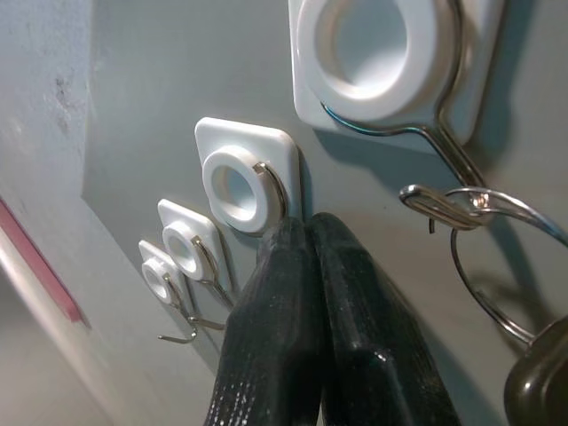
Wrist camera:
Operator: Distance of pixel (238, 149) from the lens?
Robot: Around 112 millimetres
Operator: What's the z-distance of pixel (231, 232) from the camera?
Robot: Around 146 millimetres
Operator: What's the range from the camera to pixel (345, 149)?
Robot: Around 91 millimetres
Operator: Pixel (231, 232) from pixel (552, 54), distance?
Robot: Around 114 millimetres
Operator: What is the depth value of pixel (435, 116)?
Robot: Around 69 millimetres
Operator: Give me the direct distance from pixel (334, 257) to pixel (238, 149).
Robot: Around 53 millimetres
